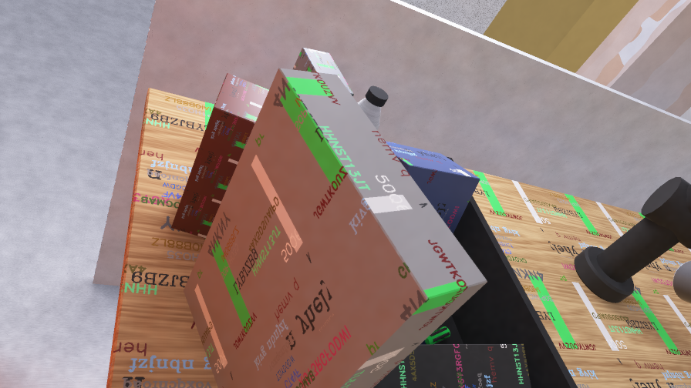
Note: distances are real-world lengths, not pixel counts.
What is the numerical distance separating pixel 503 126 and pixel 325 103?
37.97 inches

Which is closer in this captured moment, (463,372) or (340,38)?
(463,372)

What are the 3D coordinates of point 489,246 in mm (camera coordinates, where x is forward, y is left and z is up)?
(635, -185, -68)

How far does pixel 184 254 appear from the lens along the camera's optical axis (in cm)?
55.8

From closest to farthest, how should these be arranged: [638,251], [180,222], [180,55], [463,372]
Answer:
[463,372]
[180,222]
[638,251]
[180,55]

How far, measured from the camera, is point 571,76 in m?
1.139

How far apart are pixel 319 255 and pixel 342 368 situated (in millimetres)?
73

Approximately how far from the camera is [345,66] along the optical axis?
39.51 inches

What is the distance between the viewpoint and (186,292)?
518 mm

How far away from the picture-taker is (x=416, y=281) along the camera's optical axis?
26.1 cm

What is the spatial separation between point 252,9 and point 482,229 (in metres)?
0.561

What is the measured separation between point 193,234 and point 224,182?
94 mm

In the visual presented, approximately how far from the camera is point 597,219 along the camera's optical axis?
1.109 metres

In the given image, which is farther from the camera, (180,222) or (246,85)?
(180,222)

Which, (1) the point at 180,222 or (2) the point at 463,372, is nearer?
(2) the point at 463,372

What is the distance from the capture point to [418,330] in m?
0.300

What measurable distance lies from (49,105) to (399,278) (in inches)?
72.37

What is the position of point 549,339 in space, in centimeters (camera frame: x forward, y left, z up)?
(54.8, -22.7, -16.1)

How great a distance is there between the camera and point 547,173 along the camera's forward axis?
54.46 inches

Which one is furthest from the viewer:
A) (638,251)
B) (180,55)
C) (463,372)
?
(180,55)

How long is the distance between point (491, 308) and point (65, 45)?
2.028 m

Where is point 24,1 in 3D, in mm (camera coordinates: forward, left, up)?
(2056, 1338, 801)

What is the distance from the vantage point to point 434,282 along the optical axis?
0.266 metres
